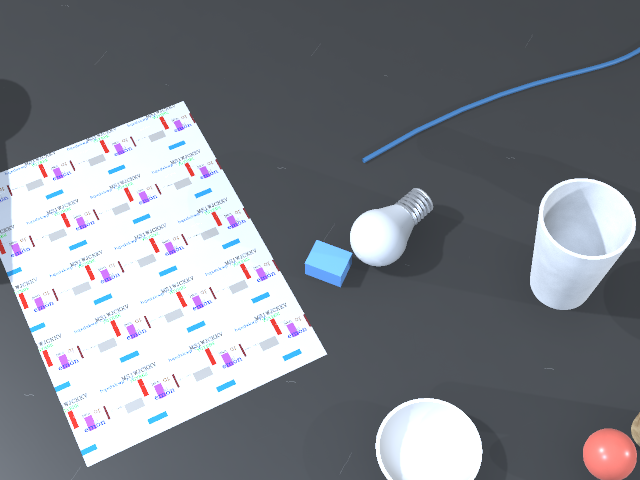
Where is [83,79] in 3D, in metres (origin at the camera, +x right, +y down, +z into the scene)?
(-0.228, -0.155, 1.013)

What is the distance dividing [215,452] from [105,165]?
0.972 ft

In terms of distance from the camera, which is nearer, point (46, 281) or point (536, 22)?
point (46, 281)

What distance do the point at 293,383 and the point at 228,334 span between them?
7.0 cm

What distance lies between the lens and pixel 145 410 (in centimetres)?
83.8

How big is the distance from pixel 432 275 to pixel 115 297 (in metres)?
0.271

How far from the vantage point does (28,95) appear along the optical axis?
100.2cm

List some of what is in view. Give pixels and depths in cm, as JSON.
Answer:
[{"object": "block", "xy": [328, 263], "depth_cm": 88.7}, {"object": "bulb", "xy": [388, 228], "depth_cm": 87.1}]

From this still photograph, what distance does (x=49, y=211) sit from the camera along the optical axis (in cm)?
93.4

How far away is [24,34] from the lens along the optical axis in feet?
3.418

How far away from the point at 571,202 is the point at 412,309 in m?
0.158

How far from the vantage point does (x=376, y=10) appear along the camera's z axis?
1.060 meters

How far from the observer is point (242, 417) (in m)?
0.835

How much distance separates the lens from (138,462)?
0.816 m

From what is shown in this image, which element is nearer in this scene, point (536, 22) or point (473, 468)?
point (473, 468)

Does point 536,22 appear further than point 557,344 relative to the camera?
Yes

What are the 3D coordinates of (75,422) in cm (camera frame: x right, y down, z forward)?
(-19.4, 14.5, 83.2)

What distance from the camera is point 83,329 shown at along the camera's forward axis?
34.43 inches
